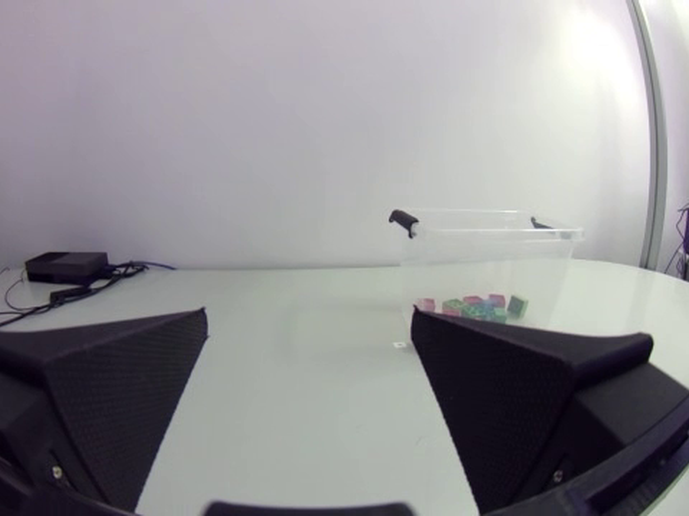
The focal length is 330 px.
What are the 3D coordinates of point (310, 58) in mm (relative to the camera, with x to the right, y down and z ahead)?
(-70, -472, 663)

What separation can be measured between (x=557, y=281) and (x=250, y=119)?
709mm

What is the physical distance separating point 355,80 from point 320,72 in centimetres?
8.5

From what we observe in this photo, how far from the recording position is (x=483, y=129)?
2.534 ft

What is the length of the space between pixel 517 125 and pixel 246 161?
75.1 cm

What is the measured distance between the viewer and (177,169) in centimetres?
69.8

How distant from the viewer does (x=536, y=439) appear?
4.8 centimetres

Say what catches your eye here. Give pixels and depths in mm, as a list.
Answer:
- container (487, 250): 385 mm

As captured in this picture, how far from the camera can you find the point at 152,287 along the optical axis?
632mm

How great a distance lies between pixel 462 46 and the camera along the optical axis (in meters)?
0.696

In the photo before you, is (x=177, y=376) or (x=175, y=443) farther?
(x=175, y=443)

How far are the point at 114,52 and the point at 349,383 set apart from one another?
0.939 m

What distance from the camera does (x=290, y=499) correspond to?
21.0 cm

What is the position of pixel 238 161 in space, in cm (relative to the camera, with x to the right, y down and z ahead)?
(-24.7, -22.9, 71.5)

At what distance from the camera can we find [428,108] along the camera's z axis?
73.8cm

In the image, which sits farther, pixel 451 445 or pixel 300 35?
pixel 300 35

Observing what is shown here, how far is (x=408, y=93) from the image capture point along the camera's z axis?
0.720 m

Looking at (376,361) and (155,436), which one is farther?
(376,361)
